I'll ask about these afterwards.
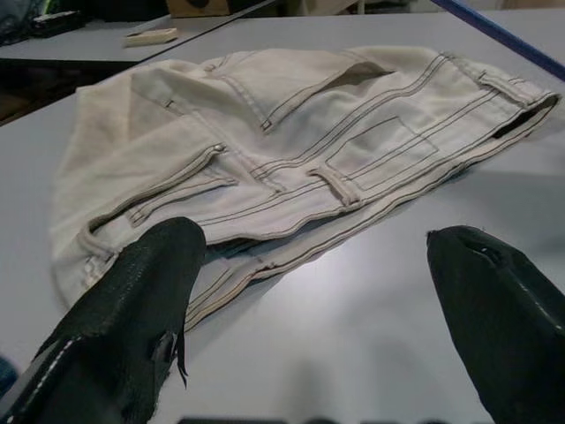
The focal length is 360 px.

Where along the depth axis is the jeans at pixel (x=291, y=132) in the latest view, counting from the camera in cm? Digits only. 29.8
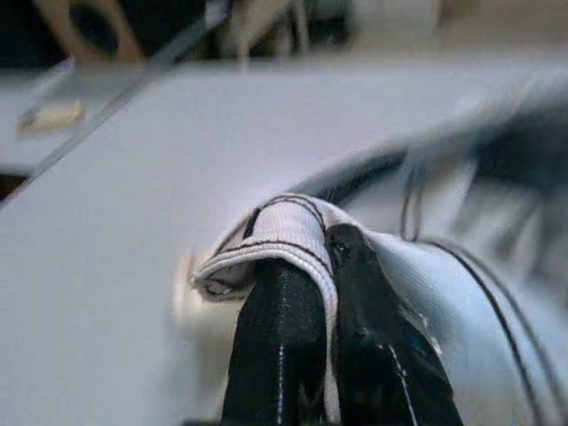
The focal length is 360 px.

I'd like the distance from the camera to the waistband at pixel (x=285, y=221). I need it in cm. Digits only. 8.0
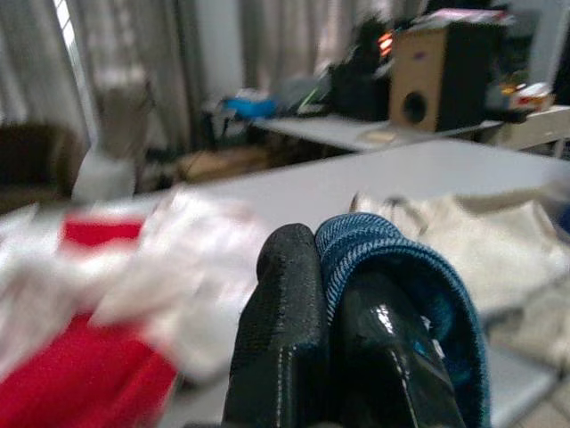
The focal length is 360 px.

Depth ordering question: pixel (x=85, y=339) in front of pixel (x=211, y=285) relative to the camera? Yes.
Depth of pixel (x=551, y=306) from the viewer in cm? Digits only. 34.7
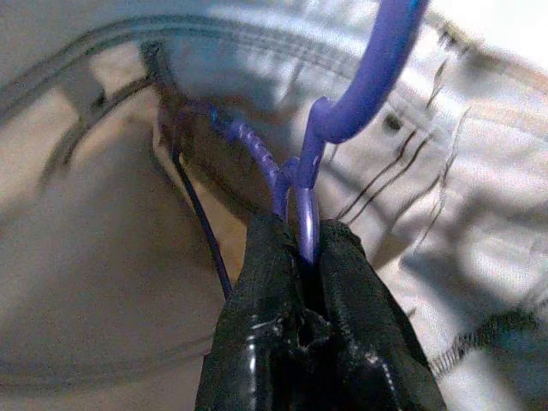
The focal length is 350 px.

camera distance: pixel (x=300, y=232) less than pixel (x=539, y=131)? Yes.
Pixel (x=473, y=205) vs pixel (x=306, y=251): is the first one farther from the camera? Yes.
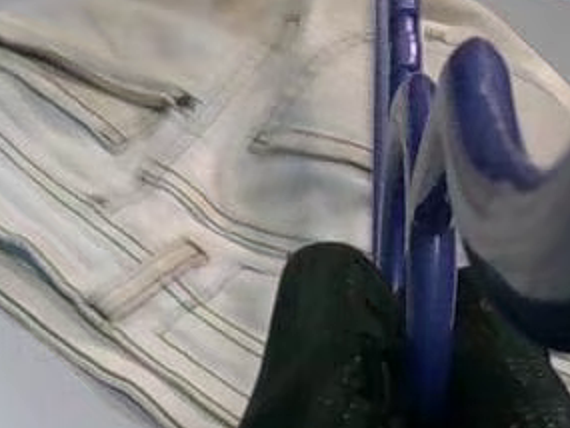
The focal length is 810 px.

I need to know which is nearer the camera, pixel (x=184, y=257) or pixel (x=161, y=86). pixel (x=184, y=257)
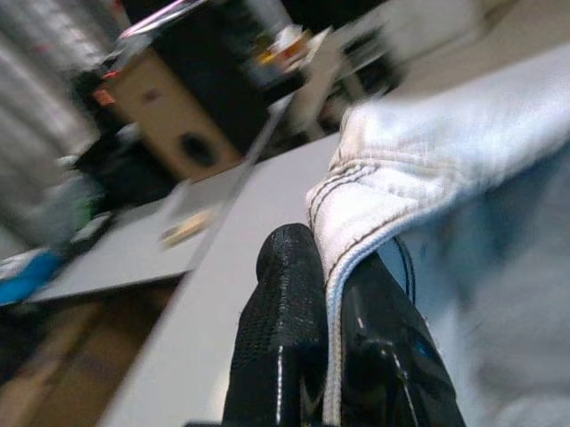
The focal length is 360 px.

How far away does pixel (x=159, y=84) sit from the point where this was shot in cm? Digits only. 84.3
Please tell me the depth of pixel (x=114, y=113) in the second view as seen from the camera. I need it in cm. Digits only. 66.2
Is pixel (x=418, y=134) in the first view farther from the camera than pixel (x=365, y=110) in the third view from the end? Yes.
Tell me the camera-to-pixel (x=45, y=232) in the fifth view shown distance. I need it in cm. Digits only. 28.7
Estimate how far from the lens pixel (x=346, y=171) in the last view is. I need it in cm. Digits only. 9.9
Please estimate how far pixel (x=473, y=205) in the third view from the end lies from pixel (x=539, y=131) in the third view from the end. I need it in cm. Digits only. 3.7
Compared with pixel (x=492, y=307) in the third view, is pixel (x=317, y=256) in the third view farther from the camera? No.
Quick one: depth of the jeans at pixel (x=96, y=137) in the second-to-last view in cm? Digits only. 32.9
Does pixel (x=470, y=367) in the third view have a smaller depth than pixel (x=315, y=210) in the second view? Yes.
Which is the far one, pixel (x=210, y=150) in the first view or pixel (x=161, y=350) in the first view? pixel (x=210, y=150) in the first view
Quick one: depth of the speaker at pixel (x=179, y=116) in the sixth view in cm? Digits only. 88.2
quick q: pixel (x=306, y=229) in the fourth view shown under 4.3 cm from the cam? No.
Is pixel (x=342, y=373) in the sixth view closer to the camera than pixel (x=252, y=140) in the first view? Yes.
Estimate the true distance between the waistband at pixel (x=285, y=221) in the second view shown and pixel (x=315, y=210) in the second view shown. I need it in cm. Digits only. 1.5
